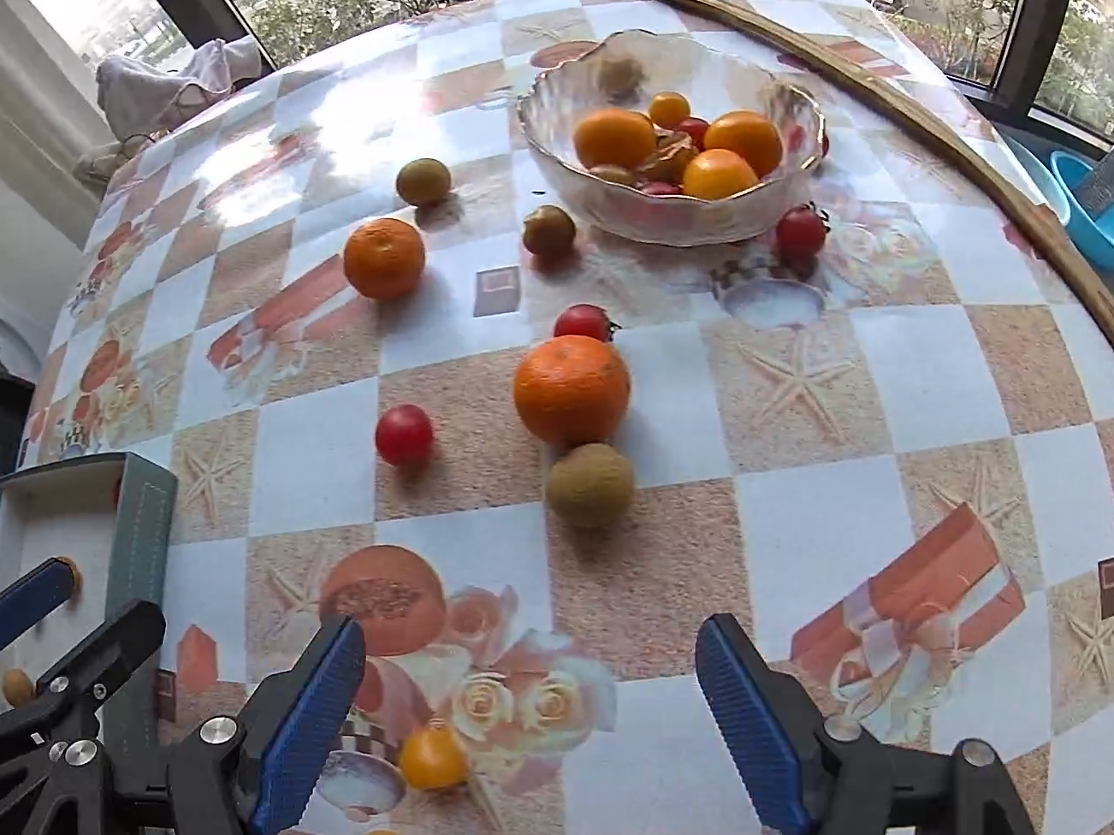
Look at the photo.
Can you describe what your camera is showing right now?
I see a table by a window with a checked tablecloth, small fruits scattered across it, a glass bowl holding more fruit, and gripper fingers at the bottom of the view.

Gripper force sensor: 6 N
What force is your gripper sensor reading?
6 N

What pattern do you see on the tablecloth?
It has white and sandy-brown checks printed with starfish, roses and gift boxes.

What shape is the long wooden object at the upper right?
A long, thin stick

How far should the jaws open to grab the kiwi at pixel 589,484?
2.8 centimetres

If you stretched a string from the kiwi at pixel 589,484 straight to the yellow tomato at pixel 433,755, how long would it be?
10.0 centimetres

